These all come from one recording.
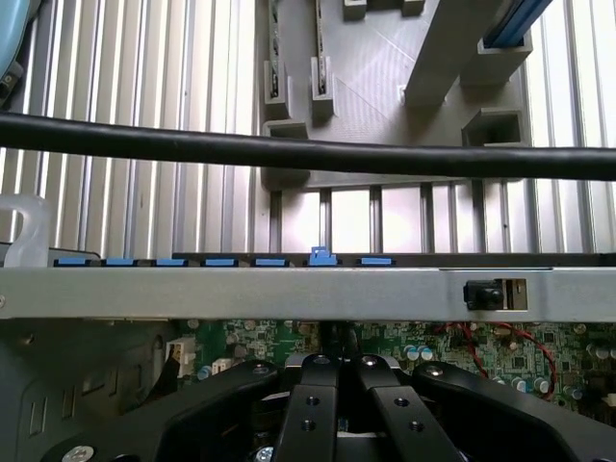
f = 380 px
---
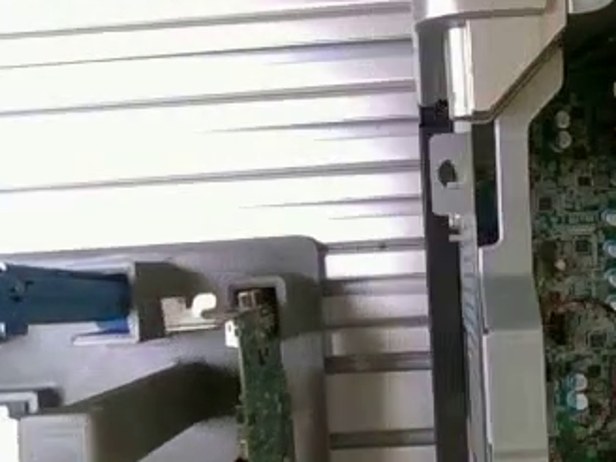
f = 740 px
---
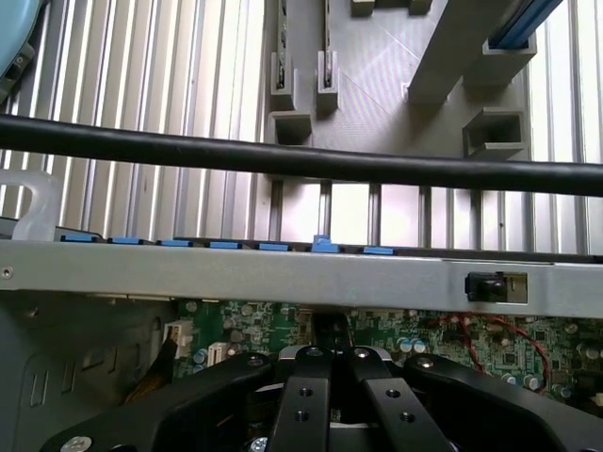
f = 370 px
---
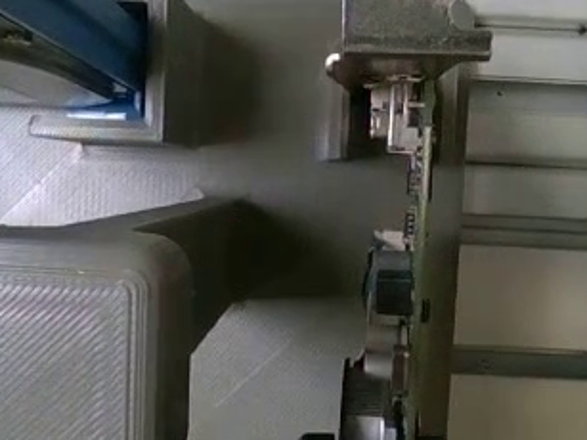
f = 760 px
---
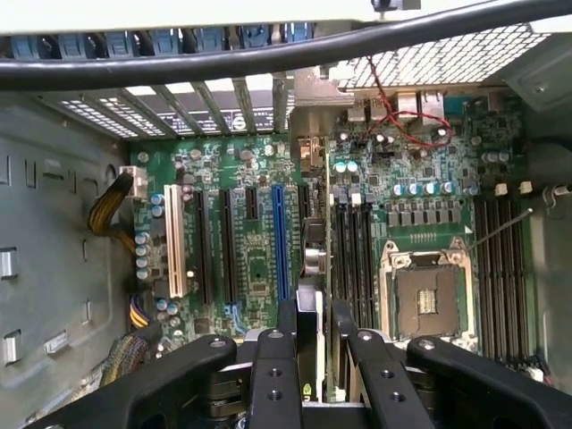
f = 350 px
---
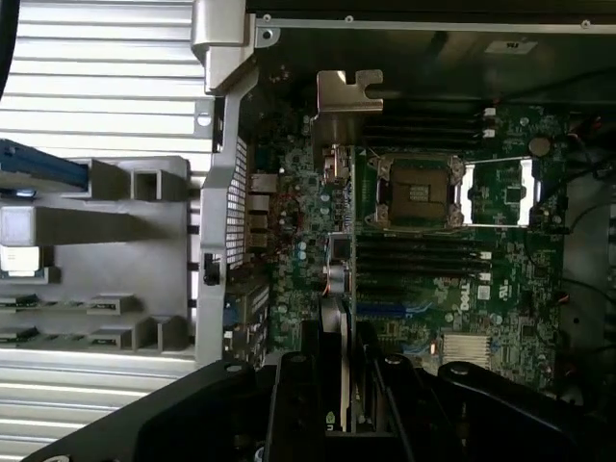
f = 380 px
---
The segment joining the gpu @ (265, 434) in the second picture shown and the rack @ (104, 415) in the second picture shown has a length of eighty-six millimetres.
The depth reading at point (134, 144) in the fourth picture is two hundred fourteen millimetres.
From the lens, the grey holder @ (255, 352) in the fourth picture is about two hundred twenty-one millimetres away.
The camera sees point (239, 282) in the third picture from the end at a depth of two hundred nineteen millimetres.
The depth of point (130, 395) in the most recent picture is four hundred eight millimetres.
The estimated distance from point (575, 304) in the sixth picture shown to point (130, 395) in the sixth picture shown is four hundred seventy-two millimetres.
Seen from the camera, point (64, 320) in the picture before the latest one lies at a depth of one hundred ninety-eight millimetres.
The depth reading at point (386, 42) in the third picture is three hundred five millimetres.
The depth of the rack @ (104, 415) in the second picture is two hundred fifty-two millimetres.
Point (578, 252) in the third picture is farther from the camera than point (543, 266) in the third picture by one hundred sixty-four millimetres.
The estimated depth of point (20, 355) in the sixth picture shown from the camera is four hundred nineteen millimetres.
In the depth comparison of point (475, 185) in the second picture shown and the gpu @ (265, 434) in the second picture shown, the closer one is point (475, 185) in the second picture shown.
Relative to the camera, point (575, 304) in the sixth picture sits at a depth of three hundred seventy-three millimetres.
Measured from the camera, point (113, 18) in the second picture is four hundred eight millimetres away.
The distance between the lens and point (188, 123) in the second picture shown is four hundred millimetres.
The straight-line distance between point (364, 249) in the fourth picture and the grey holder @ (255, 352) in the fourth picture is forty-four millimetres.
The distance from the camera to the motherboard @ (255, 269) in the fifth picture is two hundred eighty-one millimetres.
